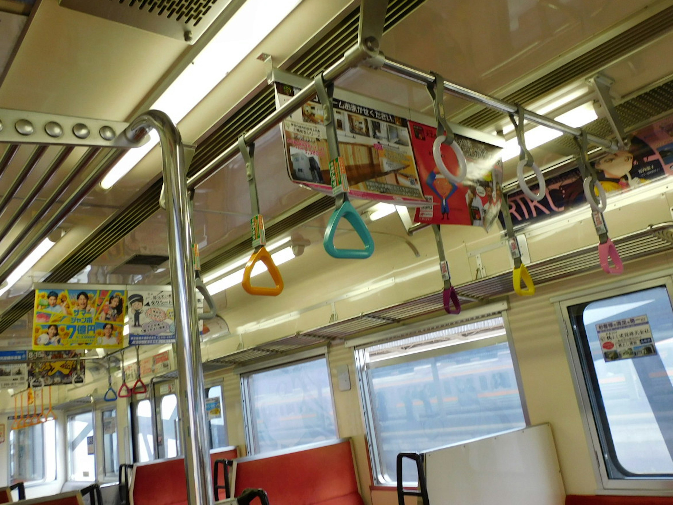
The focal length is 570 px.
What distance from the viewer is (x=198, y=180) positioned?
2.33 metres

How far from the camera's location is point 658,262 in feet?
13.3

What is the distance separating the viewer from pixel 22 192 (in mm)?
3749

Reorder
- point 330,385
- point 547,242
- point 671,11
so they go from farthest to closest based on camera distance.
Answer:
point 330,385 → point 547,242 → point 671,11

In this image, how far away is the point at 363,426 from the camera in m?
6.27

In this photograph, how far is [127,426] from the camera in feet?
35.2

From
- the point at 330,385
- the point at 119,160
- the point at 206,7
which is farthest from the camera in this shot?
the point at 330,385

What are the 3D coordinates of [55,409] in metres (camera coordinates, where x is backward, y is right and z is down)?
(-13.52, -6.71, 3.74)

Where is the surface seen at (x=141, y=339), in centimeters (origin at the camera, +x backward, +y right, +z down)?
(-487, -167, 75)

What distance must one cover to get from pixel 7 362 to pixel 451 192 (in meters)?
6.63

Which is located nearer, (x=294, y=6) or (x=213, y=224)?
(x=294, y=6)

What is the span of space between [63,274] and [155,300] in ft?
3.64

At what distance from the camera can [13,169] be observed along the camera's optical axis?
3.40 meters

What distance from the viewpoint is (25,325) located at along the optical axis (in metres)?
7.70

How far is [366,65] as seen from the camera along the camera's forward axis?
1.74m

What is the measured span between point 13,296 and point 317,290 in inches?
135

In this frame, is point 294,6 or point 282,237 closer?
point 294,6

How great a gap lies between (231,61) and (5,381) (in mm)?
7455

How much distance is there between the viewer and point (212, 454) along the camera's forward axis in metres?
7.26

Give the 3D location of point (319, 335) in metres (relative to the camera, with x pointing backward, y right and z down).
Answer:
(-6.31, -0.19, 0.91)

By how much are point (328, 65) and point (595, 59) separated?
4.39 ft

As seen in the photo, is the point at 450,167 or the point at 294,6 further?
the point at 450,167

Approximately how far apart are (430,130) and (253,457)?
3.63 metres
